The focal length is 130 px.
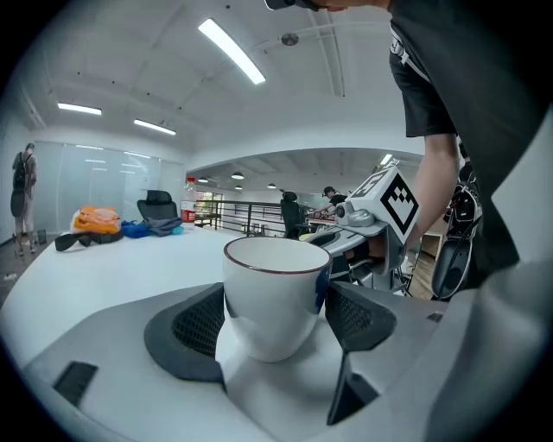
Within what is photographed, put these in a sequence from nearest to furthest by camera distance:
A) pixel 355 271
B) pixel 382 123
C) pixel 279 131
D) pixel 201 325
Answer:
pixel 201 325 → pixel 355 271 → pixel 382 123 → pixel 279 131

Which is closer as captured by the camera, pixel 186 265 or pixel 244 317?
pixel 244 317

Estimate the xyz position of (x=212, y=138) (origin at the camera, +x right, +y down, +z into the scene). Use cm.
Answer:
(-219.9, -276.9, 365.9)

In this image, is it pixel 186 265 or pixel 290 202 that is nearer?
pixel 186 265

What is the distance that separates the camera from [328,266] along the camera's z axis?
0.227 ft

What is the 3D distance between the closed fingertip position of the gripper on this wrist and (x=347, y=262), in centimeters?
8.6

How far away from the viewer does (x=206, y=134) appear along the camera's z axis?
3.749 metres

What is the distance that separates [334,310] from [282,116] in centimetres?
359.2

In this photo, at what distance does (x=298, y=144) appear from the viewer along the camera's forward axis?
99.28 inches

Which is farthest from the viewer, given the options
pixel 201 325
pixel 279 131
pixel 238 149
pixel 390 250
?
pixel 238 149

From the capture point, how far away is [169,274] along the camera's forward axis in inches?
7.34

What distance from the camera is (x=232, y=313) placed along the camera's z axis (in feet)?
0.231

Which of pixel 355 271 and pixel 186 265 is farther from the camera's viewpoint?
pixel 186 265

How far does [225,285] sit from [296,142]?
3.033 meters

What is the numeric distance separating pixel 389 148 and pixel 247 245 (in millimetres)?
3035

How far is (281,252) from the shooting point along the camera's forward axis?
100 mm

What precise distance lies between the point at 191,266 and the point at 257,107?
408.5cm

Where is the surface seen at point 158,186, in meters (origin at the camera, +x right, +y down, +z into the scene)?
(-4.107, -1.211, 3.477)

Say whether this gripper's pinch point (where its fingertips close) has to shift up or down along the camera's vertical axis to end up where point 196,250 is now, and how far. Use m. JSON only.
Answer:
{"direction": "down", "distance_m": 0.027}

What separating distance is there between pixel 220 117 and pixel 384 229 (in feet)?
16.111

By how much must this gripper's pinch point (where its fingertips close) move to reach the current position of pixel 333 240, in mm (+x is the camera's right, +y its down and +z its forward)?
(64, -28, 49)

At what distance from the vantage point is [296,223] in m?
1.928

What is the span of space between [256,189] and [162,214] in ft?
14.186

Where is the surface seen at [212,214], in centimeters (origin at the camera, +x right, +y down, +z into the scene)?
(-231.1, -23.1, 428.8)

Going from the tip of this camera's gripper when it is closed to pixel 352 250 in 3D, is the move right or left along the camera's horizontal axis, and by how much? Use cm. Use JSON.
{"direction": "right", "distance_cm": 8.1}

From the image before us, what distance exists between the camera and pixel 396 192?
0.381 feet

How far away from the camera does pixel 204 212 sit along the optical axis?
438.0 centimetres
